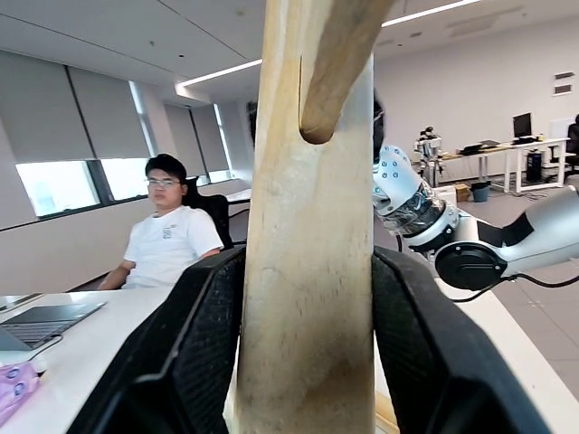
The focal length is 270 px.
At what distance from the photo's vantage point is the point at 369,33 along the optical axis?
0.05 meters

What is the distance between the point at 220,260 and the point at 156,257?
135.4cm

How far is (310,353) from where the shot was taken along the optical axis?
7.6cm

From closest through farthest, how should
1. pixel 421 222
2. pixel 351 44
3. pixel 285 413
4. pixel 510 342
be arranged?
pixel 351 44
pixel 285 413
pixel 421 222
pixel 510 342

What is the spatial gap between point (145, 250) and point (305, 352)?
1.43m

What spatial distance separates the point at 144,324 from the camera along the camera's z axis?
58 millimetres

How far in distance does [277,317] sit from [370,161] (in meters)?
0.05

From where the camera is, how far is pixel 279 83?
8.2 cm

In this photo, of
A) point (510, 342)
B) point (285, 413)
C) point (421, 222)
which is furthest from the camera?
point (510, 342)

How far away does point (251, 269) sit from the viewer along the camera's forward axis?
8.0 centimetres

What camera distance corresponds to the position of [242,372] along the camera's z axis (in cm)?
7.8

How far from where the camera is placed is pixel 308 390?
75mm

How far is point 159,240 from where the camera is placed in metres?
1.29

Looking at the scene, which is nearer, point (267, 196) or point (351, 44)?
point (351, 44)

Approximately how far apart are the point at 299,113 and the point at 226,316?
0.06 metres

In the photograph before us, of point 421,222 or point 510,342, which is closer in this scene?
point 421,222

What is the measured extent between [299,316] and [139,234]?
147.5cm

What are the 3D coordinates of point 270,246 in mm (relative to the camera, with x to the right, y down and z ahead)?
(-8, 3, 79)

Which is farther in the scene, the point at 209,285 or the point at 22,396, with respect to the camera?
the point at 22,396

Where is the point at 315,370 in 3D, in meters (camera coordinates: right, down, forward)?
(0.004, 0.037, 0.076)

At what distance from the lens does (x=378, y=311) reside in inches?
3.06

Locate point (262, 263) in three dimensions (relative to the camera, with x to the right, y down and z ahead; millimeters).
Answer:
(-11, 8, 79)

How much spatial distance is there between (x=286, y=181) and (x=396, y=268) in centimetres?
3.9
